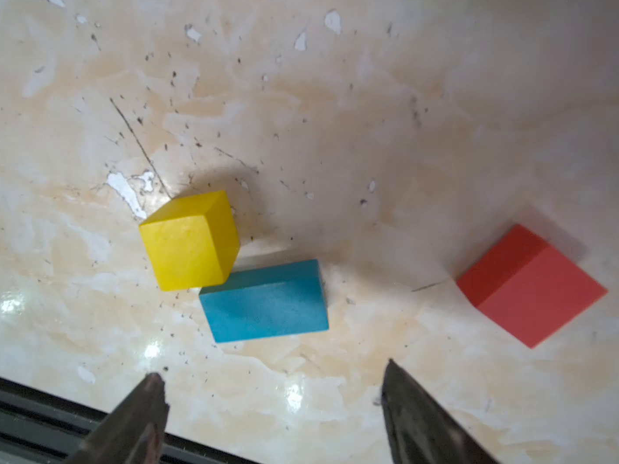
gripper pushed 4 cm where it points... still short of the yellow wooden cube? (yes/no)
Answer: no
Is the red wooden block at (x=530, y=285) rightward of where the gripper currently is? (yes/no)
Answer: yes
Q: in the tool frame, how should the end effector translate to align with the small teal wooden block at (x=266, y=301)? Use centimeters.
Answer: 0.5 cm left; 1.0 cm up
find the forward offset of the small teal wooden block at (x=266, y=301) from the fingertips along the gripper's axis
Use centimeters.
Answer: ~2.8 cm
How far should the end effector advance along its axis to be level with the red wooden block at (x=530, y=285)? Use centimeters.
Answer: ~1.8 cm
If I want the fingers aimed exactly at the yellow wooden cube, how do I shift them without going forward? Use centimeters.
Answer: 3.0 cm left; 3.9 cm up
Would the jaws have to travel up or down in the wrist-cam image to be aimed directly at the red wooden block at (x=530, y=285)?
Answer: up
